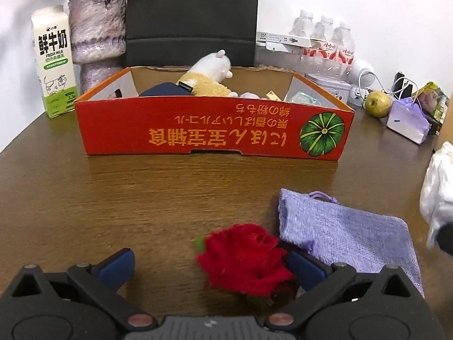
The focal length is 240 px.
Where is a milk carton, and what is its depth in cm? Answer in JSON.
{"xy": [54, 61], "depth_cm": 33.4}
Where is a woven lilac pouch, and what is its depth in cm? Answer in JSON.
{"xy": [335, 232], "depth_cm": 17.1}
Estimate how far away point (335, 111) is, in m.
0.236
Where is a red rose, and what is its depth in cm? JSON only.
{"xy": [242, 258], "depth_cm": 12.9}
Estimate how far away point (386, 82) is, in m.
0.575
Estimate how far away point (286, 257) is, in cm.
13.2
